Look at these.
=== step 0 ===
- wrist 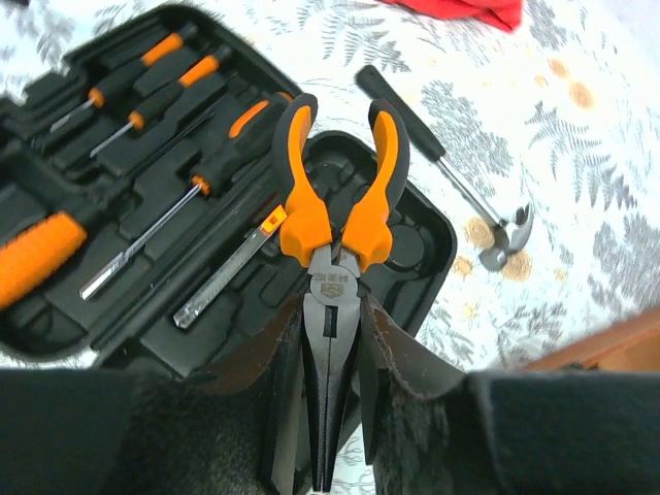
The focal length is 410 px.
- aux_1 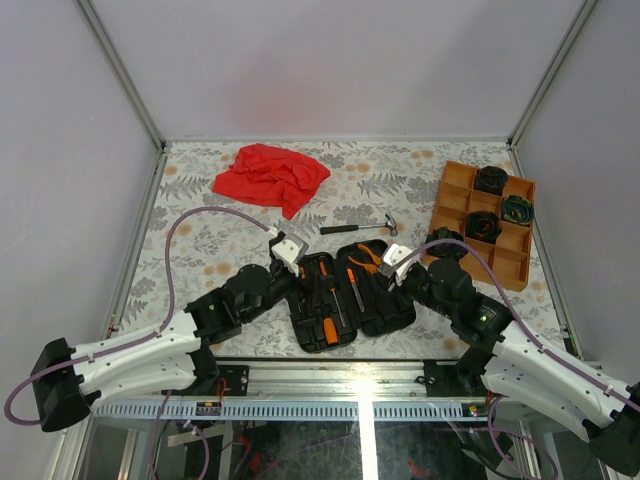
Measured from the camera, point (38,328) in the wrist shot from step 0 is 24.2 cm away.
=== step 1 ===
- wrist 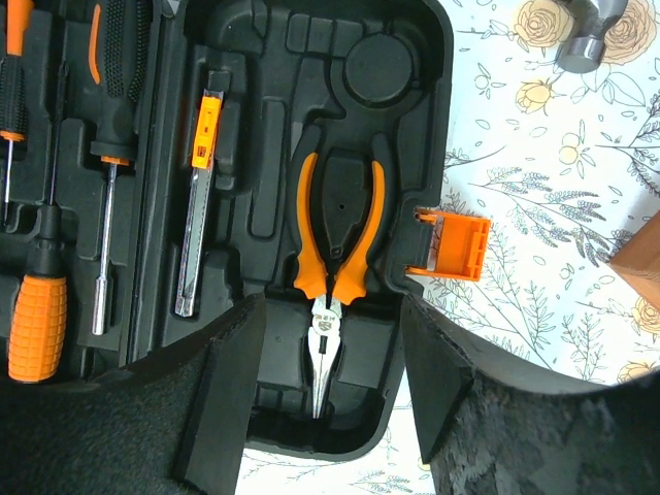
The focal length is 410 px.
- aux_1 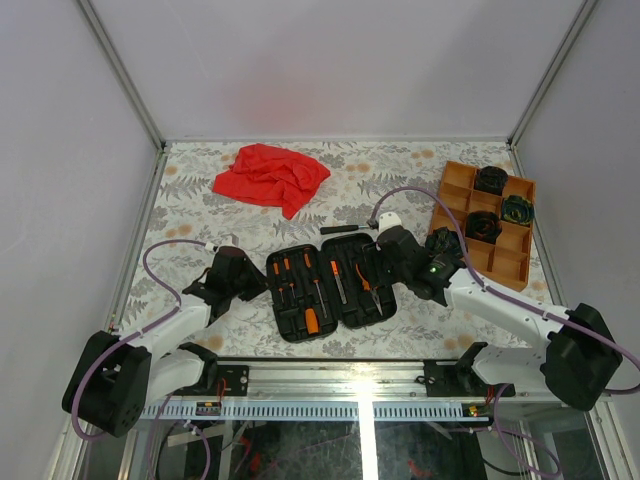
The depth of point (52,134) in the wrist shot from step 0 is 25.7 cm.
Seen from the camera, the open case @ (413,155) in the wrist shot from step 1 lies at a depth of 20.5 cm.
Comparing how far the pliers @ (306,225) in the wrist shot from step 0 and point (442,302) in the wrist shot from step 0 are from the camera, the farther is point (442,302) in the wrist shot from step 0.
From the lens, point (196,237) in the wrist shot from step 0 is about 25.8 cm away.
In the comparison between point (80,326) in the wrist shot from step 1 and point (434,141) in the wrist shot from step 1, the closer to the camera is point (434,141) in the wrist shot from step 1.
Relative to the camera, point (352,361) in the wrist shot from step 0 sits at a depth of 12.2 cm.
